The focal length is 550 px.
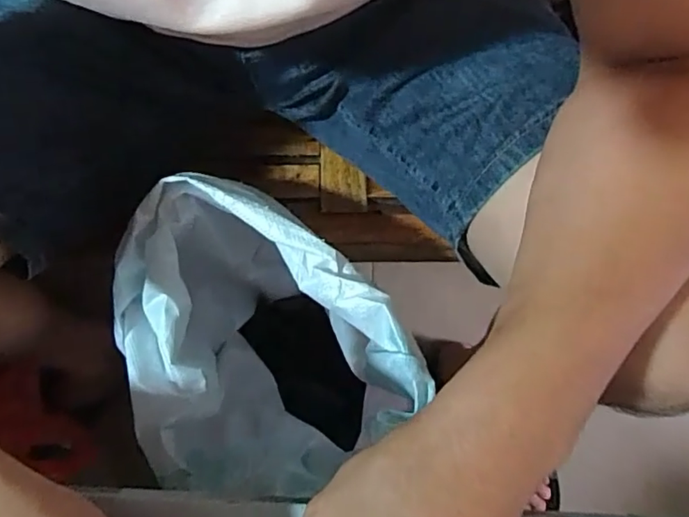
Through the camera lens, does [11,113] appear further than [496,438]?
Yes

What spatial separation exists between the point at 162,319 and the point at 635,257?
0.37 m

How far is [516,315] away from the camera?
0.786 ft

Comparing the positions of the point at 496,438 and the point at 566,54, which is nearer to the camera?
the point at 496,438

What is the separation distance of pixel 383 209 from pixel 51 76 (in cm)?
31.7

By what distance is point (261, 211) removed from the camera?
1.372 feet

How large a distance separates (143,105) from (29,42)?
0.290 feet

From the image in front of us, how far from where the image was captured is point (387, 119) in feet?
1.43

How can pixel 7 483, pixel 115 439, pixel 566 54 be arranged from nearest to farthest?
pixel 7 483
pixel 566 54
pixel 115 439

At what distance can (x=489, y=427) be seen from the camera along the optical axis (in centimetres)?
20.8

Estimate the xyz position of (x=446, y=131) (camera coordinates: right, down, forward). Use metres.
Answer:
(0.072, -0.089, 0.386)

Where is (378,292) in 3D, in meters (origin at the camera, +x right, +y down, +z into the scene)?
(0.025, 0.025, 0.403)

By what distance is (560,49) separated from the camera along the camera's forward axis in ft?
1.19

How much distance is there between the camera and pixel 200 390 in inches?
18.65

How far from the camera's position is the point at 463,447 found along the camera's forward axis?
0.677 feet

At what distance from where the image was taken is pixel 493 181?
1.154ft

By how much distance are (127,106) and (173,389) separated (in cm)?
24.1

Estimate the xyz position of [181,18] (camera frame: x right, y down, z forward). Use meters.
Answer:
(-0.084, -0.124, 0.280)

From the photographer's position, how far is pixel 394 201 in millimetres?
564

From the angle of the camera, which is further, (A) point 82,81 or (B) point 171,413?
(B) point 171,413

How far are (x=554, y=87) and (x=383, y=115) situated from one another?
135mm

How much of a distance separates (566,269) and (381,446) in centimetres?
11.0

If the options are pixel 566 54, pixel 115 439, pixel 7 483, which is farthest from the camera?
pixel 115 439
